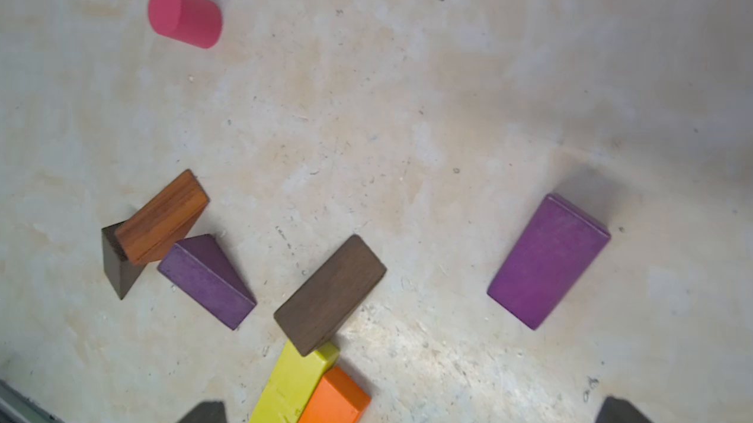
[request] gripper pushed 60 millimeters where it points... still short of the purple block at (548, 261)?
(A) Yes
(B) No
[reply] (A)
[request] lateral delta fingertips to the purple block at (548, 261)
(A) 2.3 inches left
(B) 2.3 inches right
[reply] (B)
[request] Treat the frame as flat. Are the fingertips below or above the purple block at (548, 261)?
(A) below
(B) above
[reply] (A)
